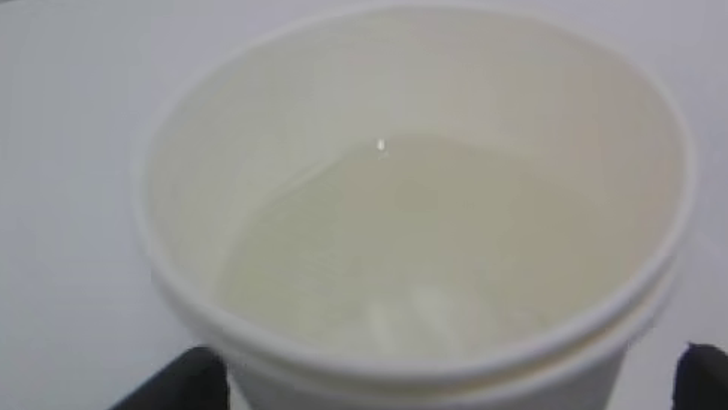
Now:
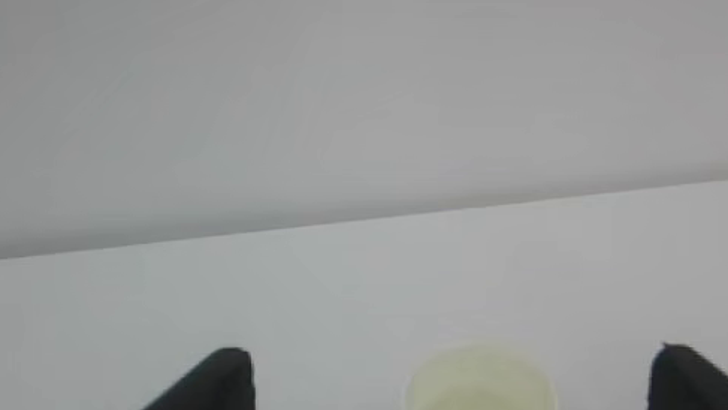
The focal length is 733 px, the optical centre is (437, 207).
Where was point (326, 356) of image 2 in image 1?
[94, 192]
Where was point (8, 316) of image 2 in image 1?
out of view
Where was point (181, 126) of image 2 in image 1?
out of view
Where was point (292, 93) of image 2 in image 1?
out of view
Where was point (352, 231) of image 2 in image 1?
out of view
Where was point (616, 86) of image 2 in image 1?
out of view
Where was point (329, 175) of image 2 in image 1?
out of view
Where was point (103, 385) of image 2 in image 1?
out of view
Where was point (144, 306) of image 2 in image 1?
out of view
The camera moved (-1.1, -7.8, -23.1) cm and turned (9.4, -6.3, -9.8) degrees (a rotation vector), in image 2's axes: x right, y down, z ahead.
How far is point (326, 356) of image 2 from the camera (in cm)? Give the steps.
Same point in image 1: (94, 192)
Lens distortion: small
With the camera's turn undone = (94, 192) rotated by (-9.4, 6.3, 9.8) degrees = (184, 261)
Disparity in x = 184 − 326 = -142 px
Pixels from centre = 184 − 437 = -253 px
Depth = (focal length × move right − pixels from centre × move ahead) / disparity = (733 × (-1.1) − (-253) × (-23.1)) / (-142) = (-806.3 − 5844.3) / (-142) = -6650.6 / (-142) = 46.8 cm
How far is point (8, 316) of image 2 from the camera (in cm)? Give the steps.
Same point in image 1: out of view, so can't triangulate
Estimated depth ≈ 49.6 cm
